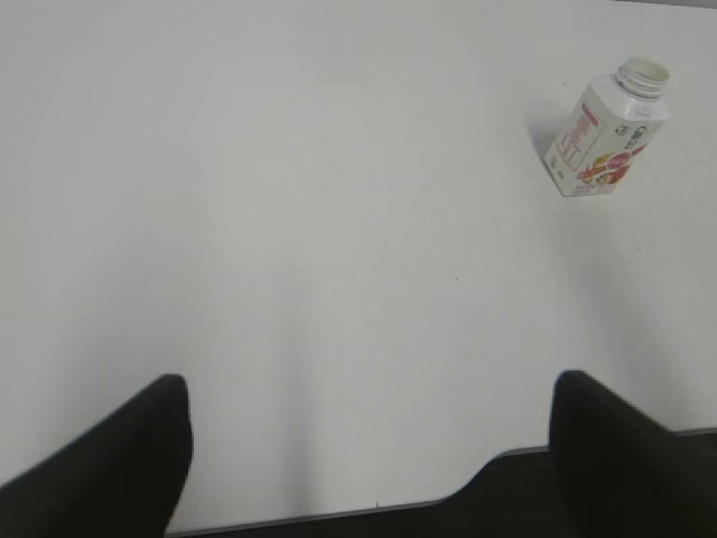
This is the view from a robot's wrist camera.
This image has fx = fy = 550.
Measured from the camera, the point at (138, 36) is 21 in away.
The camera is separated from the point at (357, 220) by 17 in.
The z-distance from the camera to the point at (244, 122) is 19 in.
The depth of the point at (191, 169) is 17 in.
